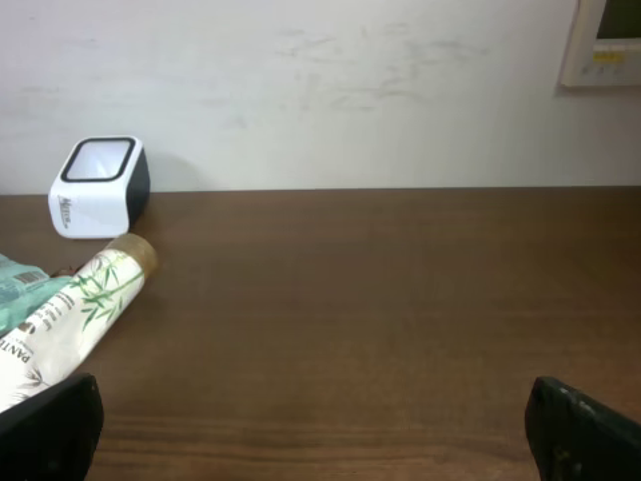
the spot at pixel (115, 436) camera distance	10.9 in
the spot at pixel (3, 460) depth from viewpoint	2.6 in
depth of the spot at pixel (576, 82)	22.1 in
